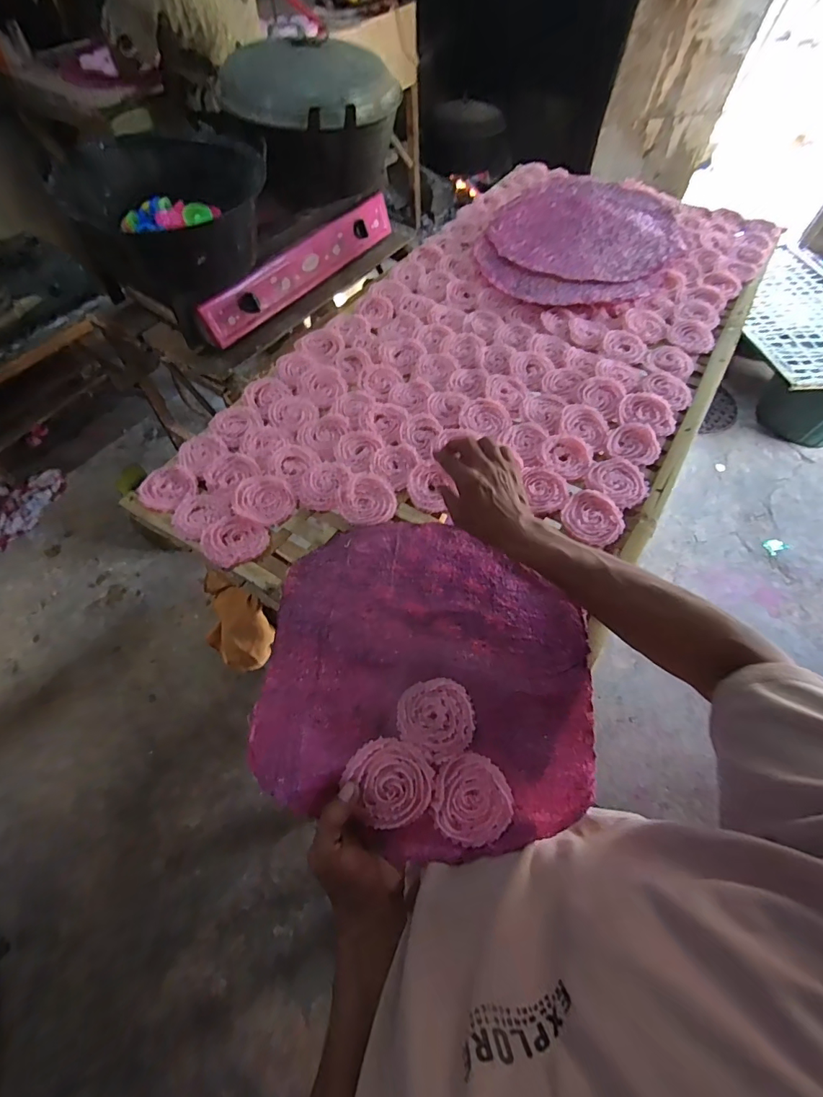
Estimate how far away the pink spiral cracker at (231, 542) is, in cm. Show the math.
Edges: (200, 541), (270, 541)
True span ≈ 9.0 cm
Span in the image = 270 − 200 = 70 px
Focal length ≈ 440 px
Distance = focal length × true span ÷ span in the image = 440 × 9.0 ÷ 70 = 56.6 cm
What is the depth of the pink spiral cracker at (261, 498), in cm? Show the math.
Edges: (232, 502), (297, 502)
True span ≈ 8.8 cm
Span in the image = 297 − 232 = 65 px
Distance = focal length × true span ÷ span in the image = 440 × 8.8 ÷ 65 = 59.6 cm
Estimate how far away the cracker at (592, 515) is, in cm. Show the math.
Edges: (566, 502), (622, 534)
True span ≈ 8.2 cm
Span in the image = √((622 − 566)² + (534 − 502)²) = 64 px
Distance = focal length × true span ÷ span in the image = 440 × 8.2 ÷ 64 = 56.4 cm
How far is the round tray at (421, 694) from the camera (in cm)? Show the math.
Edges: (251, 714), (592, 714)
True span ≈ 35.6 cm
Span in the image = 592 − 251 = 341 px
Distance = focal length × true span ÷ span in the image = 440 × 35.6 ÷ 341 = 45.9 cm
